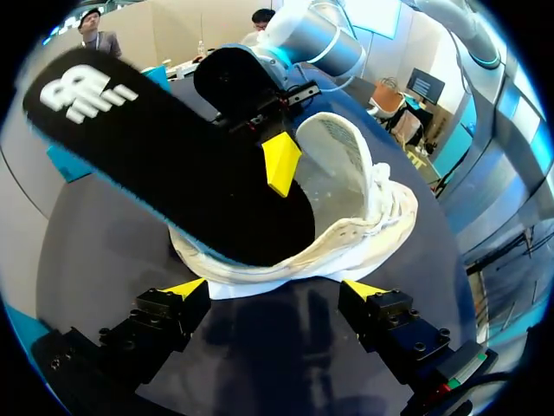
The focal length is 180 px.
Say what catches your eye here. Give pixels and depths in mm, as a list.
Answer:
- shoe (355, 221): 115 mm

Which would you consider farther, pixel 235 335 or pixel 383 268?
pixel 383 268

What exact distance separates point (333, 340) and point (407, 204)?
17.5 centimetres

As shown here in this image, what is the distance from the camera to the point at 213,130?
8.8 cm

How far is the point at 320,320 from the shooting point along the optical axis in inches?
6.64

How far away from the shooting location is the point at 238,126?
6.36 inches

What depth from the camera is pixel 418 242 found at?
0.223 m

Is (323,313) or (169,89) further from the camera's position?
(169,89)

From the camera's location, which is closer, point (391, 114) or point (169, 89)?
point (169, 89)

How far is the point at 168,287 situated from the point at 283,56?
349mm

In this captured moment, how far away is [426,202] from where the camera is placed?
0.270 metres

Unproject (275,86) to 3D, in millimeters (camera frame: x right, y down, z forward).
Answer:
(0, -123, 148)

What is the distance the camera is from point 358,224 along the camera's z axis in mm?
116

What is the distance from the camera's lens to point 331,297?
0.183 m

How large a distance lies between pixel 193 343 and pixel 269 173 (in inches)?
7.40

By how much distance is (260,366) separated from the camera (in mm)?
138

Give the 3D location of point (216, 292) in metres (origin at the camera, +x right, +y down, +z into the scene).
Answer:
(-0.061, 0.083, 0.170)

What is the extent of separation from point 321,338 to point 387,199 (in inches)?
6.17
